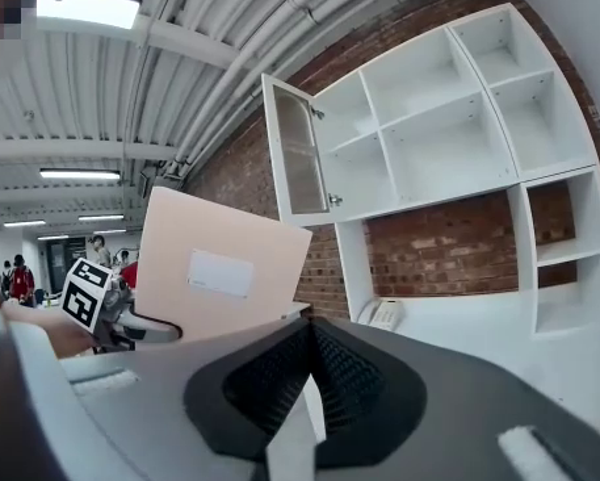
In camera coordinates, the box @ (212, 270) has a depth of 26.5cm.
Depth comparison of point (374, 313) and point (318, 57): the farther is point (318, 57).
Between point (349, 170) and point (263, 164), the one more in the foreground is point (349, 170).
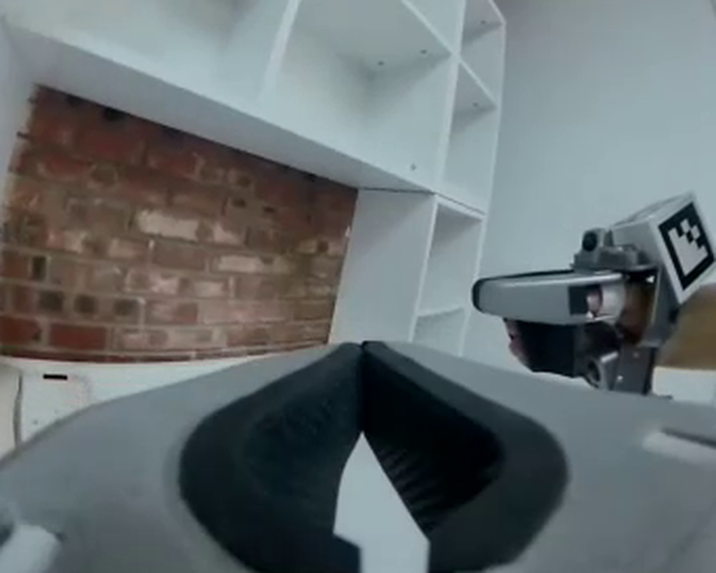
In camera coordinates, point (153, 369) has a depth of 53.3cm.
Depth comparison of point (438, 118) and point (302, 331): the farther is point (302, 331).
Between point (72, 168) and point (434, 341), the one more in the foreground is point (72, 168).
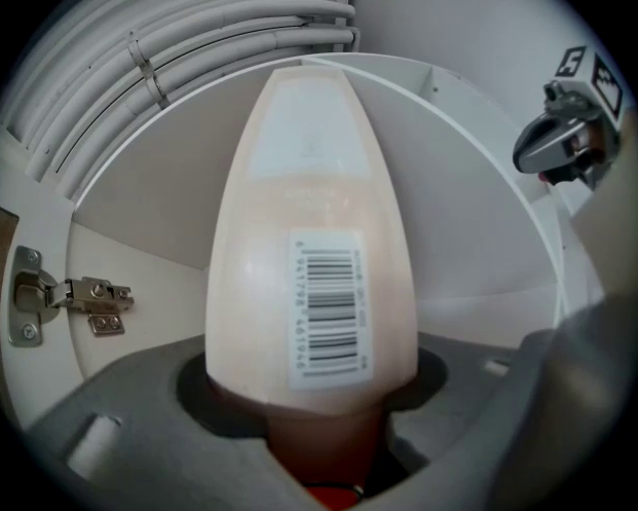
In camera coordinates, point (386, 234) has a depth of 7.9cm.
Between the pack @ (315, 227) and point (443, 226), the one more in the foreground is the pack @ (315, 227).
